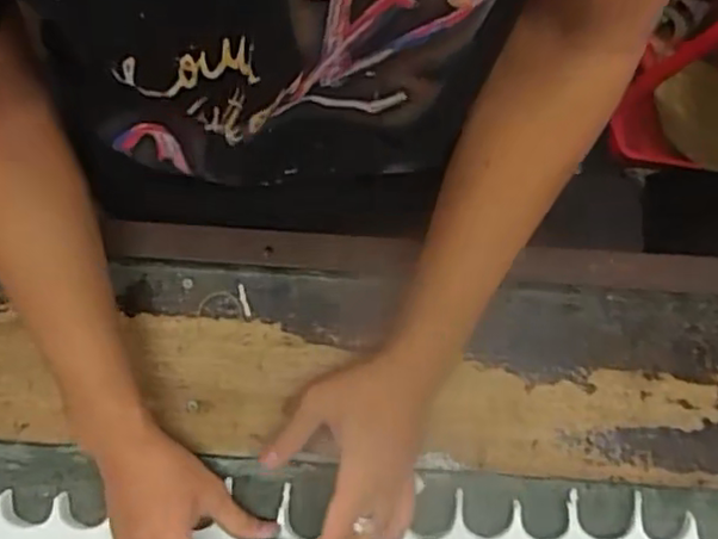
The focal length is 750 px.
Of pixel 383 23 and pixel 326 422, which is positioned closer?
pixel 383 23

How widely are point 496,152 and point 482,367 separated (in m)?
0.20

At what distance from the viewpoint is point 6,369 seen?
0.57 m

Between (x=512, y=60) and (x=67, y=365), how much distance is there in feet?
1.10

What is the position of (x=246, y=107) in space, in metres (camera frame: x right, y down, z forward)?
(-0.056, -0.081, 0.376)

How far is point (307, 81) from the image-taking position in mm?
383

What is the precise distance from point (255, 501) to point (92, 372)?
0.501ft

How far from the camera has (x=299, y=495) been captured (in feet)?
1.80

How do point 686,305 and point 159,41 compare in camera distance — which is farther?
point 686,305

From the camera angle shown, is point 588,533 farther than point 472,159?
Yes

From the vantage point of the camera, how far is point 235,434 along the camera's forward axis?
56.4cm

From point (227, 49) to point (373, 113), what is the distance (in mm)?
94

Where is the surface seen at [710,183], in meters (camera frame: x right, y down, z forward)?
(0.785, -0.192, 1.746)

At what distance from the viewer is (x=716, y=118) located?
1783mm

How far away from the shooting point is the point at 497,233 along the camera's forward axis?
46.8cm

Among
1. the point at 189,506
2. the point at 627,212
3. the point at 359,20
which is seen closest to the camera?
the point at 359,20

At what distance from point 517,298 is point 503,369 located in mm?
56

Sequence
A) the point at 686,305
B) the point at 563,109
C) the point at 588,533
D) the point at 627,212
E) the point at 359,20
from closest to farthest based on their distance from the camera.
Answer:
1. the point at 359,20
2. the point at 563,109
3. the point at 588,533
4. the point at 686,305
5. the point at 627,212

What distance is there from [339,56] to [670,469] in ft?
1.33

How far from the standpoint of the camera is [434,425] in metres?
0.58

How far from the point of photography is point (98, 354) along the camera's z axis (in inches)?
19.28

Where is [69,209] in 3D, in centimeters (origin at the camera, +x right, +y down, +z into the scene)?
(-18.4, -3.8, 47.2)

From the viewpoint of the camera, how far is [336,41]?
0.36 metres
